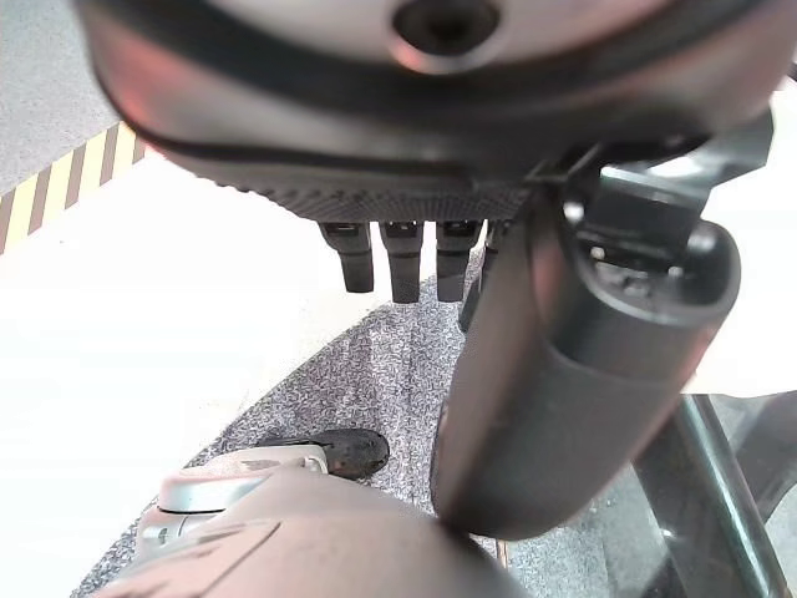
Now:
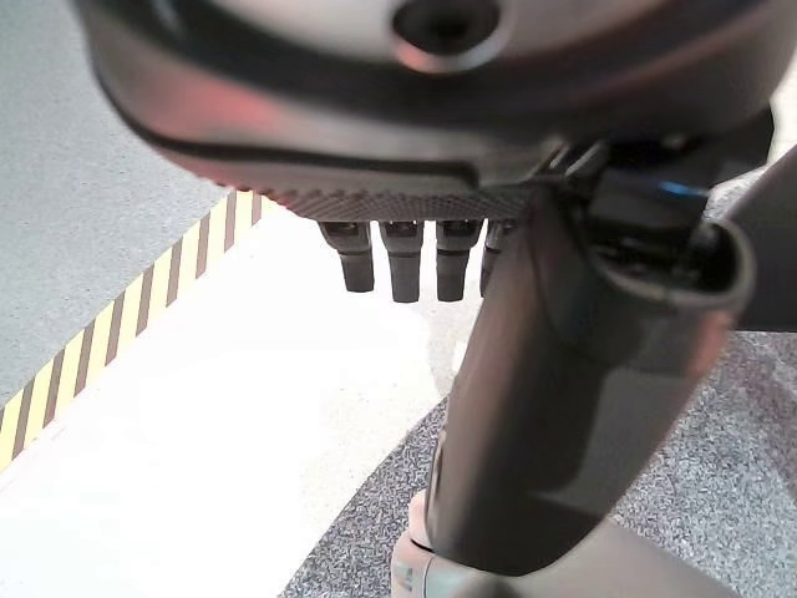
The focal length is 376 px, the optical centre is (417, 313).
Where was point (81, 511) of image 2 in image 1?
out of view
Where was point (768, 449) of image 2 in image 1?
hidden
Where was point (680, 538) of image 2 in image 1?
hidden
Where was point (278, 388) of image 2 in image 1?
[84, 383]
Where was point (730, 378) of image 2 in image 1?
hidden
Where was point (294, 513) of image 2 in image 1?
[95, 510]
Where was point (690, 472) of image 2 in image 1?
hidden
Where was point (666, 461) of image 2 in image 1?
hidden
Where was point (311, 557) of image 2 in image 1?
[113, 551]
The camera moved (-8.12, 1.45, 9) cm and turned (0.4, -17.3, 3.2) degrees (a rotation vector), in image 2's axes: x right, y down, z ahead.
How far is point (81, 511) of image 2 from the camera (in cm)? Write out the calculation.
Match in image 1: out of view, so can't triangulate
Estimated depth ≈ 53.8 cm
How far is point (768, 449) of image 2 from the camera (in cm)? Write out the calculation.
Match in image 1: hidden, so can't triangulate
Estimated depth ≈ 48.1 cm
